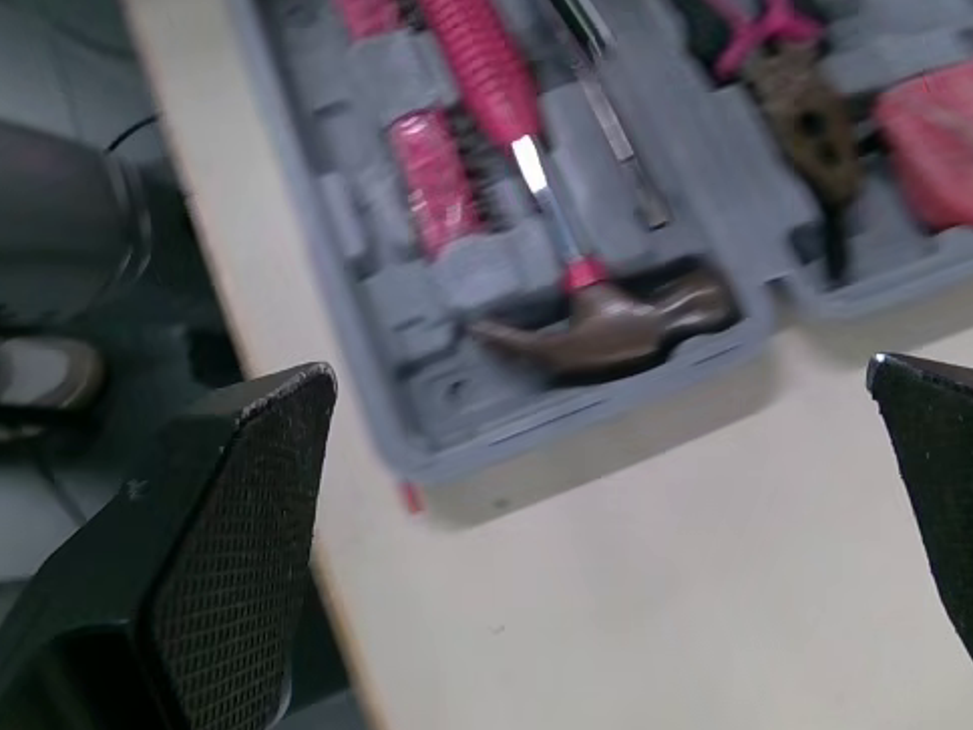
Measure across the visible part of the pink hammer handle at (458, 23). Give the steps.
True size ≈ 2.1 cm
Edge pixels: (437, 34), (494, 8)
Size in the image = sqrt((494 - 437)^2 + (34 - 8)^2) = 63 px
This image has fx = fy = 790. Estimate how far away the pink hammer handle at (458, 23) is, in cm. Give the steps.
Distance = focal length * true size / size in the image = 790 * 2.1 / 63 = 26.3 cm
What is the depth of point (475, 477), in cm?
22.4
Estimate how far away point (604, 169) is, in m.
0.245
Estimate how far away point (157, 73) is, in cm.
27.1
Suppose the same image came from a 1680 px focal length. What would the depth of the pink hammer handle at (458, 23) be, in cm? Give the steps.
Distance = focal length * true size / size in the image = 1680 * 2.1 / 63 = 56.0 cm
